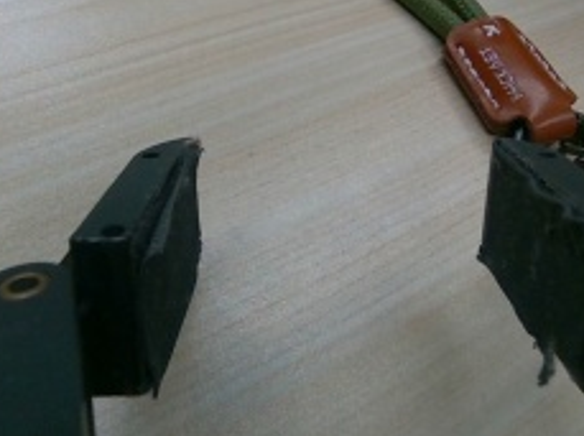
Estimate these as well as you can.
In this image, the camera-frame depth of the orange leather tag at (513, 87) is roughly 145 millimeters.
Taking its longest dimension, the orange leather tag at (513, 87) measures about 41 millimeters.
